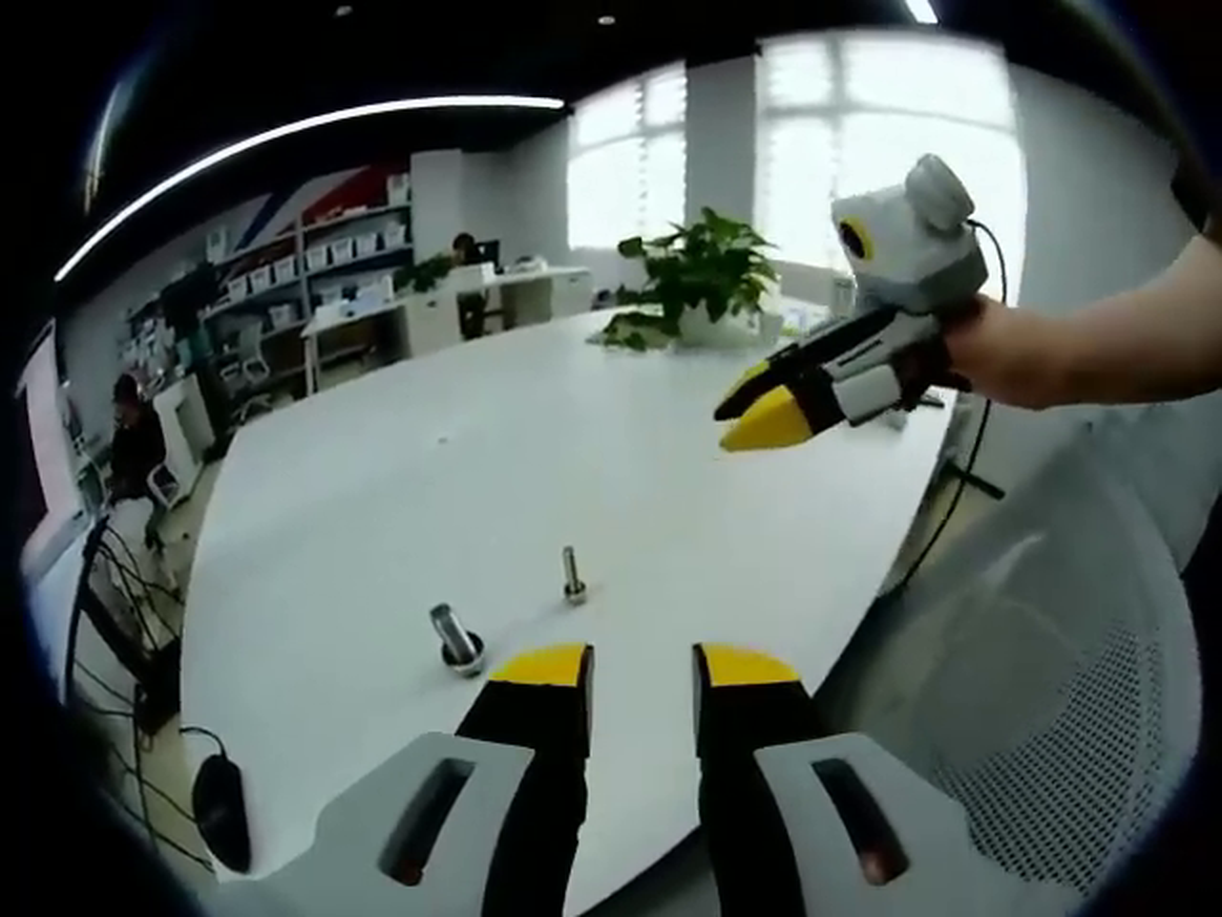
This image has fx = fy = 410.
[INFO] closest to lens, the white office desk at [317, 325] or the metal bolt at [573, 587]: the metal bolt
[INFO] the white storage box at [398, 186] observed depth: 352.5 centimetres
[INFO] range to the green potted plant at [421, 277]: 266.9 centimetres
